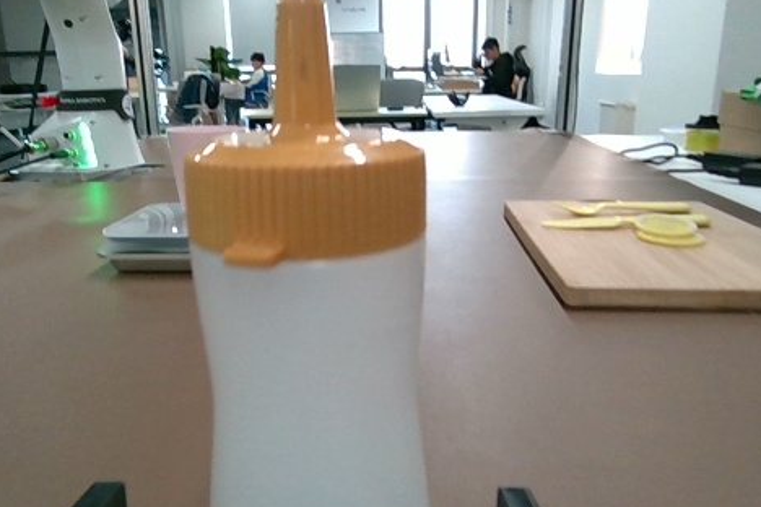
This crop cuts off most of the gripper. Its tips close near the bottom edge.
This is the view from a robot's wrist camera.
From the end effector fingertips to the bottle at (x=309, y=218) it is 8.3 cm.
